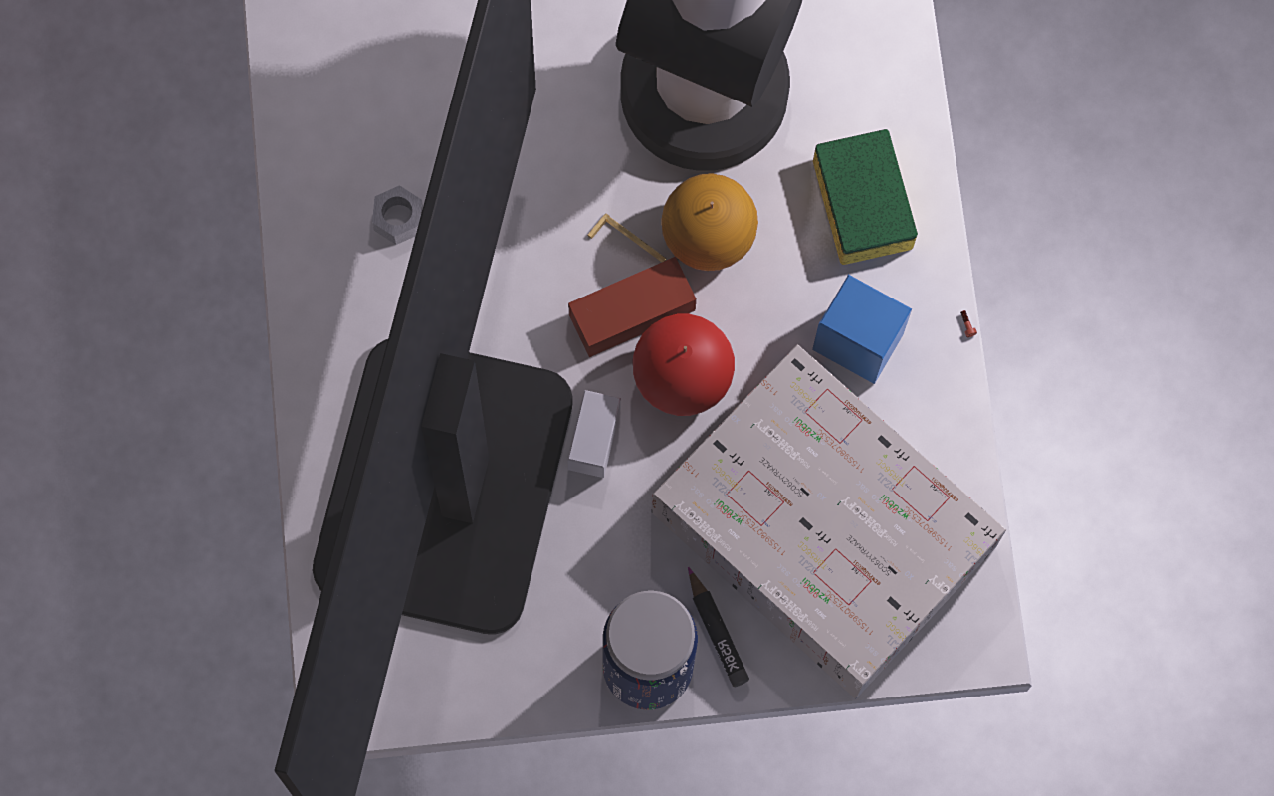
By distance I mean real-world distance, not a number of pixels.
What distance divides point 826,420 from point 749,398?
6.2cm

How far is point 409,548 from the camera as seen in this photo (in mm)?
2107

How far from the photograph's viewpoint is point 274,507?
3.194 m

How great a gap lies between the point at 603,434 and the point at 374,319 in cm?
21.6

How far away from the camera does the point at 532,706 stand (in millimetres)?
2231

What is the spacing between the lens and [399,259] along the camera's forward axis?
91.78 inches

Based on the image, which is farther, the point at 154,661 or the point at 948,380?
the point at 154,661

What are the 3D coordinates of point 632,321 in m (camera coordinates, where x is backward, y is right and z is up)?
(-2.286, -0.004, 0.061)

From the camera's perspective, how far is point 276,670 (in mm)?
3144

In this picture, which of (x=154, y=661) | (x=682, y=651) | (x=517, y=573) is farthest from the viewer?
(x=154, y=661)

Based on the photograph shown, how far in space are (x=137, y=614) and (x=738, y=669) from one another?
44.32 inches

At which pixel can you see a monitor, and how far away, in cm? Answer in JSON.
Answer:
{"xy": [428, 440], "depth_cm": 203.6}

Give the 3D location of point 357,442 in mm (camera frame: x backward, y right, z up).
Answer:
(-2278, -222, -35)

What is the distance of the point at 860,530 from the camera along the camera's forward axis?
2.209 metres

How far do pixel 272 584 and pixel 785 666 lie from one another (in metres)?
1.064

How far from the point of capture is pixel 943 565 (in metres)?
2.202

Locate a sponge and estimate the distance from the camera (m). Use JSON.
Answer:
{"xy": [864, 196], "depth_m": 2.314}

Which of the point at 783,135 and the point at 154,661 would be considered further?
the point at 154,661

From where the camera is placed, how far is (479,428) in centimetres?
214.9
